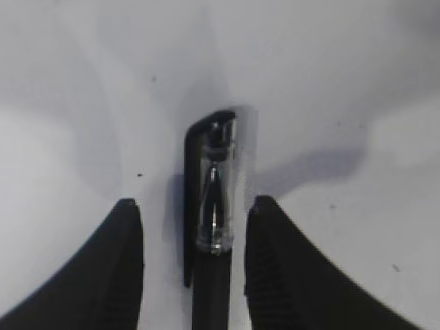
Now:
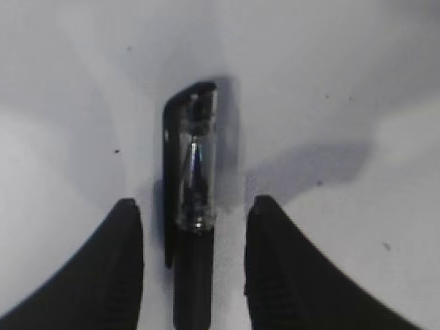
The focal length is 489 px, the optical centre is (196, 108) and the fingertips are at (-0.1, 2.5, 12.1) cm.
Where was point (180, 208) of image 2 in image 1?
[200, 230]
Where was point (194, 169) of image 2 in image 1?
[212, 190]
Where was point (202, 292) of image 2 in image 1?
[219, 310]
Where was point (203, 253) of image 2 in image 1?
[220, 273]
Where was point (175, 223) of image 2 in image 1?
[195, 244]
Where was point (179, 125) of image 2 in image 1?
[200, 150]
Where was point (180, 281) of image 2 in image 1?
[198, 300]
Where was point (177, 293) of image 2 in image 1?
[195, 312]
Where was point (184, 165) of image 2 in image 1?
[204, 188]
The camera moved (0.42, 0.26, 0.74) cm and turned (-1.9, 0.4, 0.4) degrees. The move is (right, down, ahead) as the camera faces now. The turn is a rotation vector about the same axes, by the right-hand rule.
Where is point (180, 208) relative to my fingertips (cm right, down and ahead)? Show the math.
Same point in image 1: (200, 230)
Lens distortion: small
Without the rotation = (200, 230) rotated by (1.9, -0.4, -0.4) degrees = (197, 213)
Parallax in x = 197 - 180 = 17 px
Pixels from centre = 197 - 196 = 1 px
Depth = (focal length * move right - pixels from centre * move ahead) / parallax = (489 * 0.42 - 1 * 0.74) / 17 = (205.38 - 0.74) / 17 = 204.64 / 17 = 12.0 cm
Right of the camera = (x - centre x) * depth / focal length = (180 - 196) * 12.0 / 489 = -0.4 cm
Down from the camera = (y - centre y) * depth / focal length = (208 - 108) * 12.0 / 489 = 2.5 cm
From the fingertips = (right, down, depth) - fingertips = (-0.4, 2.5, 12.0) - (-0.1, 2.5, 12.1) = (-0.3, 0.0, -0.1) cm
Between the fingers? yes
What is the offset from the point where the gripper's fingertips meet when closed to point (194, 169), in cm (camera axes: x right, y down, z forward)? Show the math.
Same point in image 1: (212, 190)
Lens distortion: small
Without the rotation = (212, 190) rotated by (1.9, -0.4, -0.4) degrees = (209, 173)
Parallax in x = 209 - 194 = 15 px
Pixels from centre = 209 - 196 = 13 px
Depth = (focal length * move right - pixels from centre * move ahead) / parallax = (489 * 0.42 - 13 * 0.74) / 15 = (205.38 - 9.62) / 15 = 195.76 / 15 = 13.1 cm
Right of the camera = (x - centre x) * depth / focal length = (194 - 196) * 13.1 / 489 = -0.1 cm
Down from the camera = (y - centre y) * depth / focal length = (169 - 108) * 13.1 / 489 = 1.6 cm
From the fingertips = (right, down, depth) - fingertips = (-0.1, 1.6, 13.1) - (-0.1, 2.5, 12.1) = (0.0, -0.9, 1.0) cm
Between the fingers? maybe
